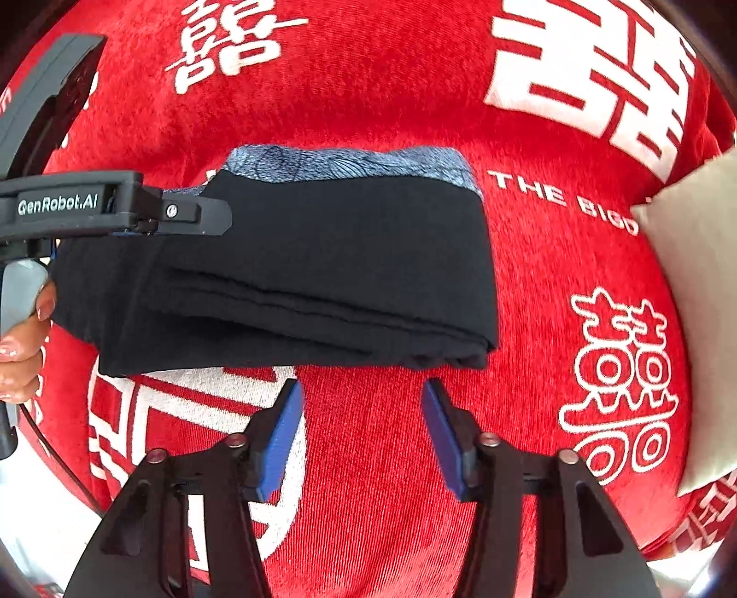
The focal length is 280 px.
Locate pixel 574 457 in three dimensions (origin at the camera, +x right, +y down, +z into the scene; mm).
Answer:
(63, 43, 58)

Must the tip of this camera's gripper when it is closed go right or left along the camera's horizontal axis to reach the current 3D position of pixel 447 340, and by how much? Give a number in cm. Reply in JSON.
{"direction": "right", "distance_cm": 4.3}

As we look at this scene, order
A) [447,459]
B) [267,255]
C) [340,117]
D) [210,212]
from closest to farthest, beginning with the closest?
1. [447,459]
2. [210,212]
3. [267,255]
4. [340,117]

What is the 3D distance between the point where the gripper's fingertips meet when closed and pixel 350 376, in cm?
4.5

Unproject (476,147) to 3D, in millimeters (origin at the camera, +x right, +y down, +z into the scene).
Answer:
(128, -186, 261)

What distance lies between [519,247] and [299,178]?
18.4 centimetres

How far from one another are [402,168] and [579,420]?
0.225 m

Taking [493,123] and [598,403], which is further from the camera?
[493,123]

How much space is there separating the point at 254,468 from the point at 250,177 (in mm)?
196

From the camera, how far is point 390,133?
271 millimetres

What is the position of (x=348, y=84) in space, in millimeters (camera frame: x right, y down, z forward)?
(-14, -226, 212)

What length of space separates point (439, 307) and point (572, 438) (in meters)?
0.145

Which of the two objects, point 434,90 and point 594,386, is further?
point 434,90

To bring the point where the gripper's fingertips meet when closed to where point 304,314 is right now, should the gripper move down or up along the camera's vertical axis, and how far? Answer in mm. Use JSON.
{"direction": "up", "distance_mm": 36}

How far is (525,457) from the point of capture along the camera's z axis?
0.217 feet

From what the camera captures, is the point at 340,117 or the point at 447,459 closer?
the point at 447,459

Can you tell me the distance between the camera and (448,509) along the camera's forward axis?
138 millimetres

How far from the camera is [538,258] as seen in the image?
0.669ft

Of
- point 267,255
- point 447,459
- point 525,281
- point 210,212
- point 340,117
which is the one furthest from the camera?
point 340,117

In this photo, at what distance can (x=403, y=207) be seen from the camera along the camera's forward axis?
0.164 metres

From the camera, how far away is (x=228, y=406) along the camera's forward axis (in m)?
0.169

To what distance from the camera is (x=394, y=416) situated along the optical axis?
0.536 ft

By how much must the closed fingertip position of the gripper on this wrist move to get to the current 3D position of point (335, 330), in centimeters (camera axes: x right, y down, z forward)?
(-1.5, -2.7, 1.5)

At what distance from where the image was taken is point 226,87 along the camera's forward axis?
0.206 m

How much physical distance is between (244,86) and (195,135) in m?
0.104

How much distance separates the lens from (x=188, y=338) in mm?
161

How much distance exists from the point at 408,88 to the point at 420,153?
102 millimetres
